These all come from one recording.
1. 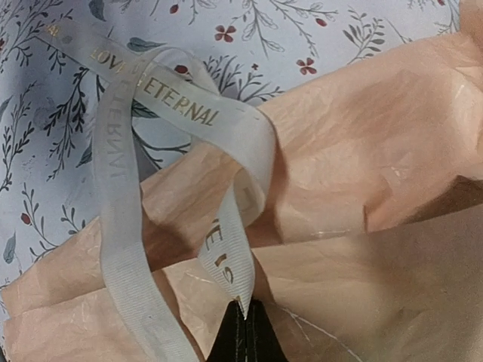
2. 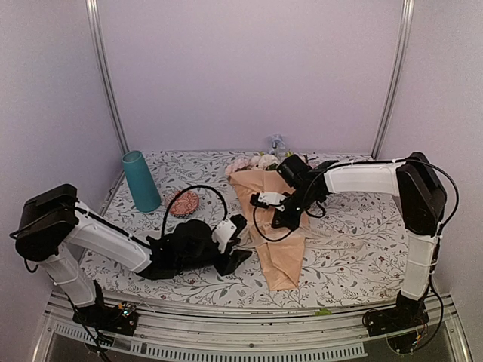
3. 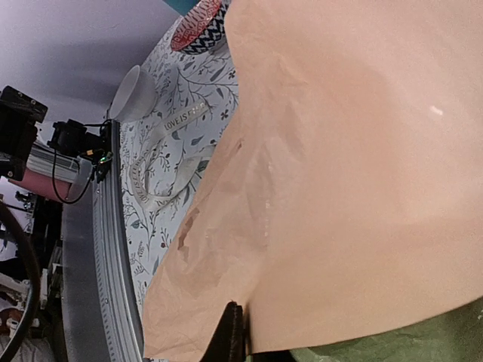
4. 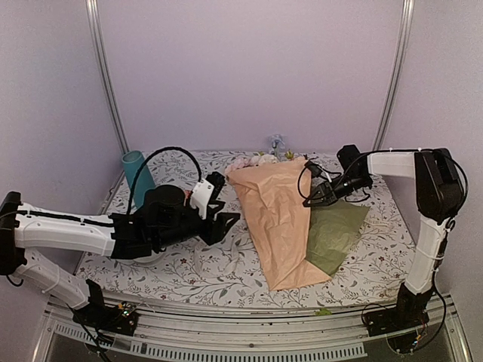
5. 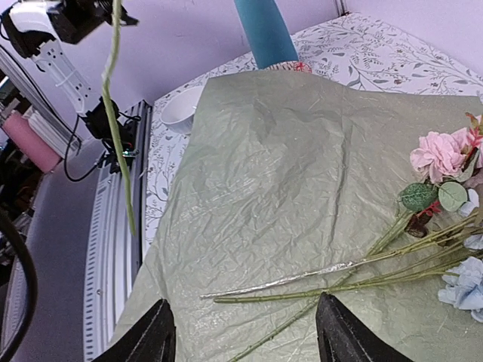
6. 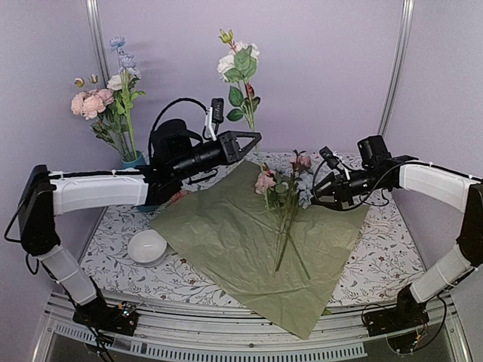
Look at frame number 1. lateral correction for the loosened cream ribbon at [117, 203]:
left
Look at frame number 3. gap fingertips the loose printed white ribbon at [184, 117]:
31.6 centimeters
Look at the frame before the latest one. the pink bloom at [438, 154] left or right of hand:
right
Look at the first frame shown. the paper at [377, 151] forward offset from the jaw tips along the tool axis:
3.8 centimeters
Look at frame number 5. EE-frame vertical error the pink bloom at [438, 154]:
up by 1.5 centimeters
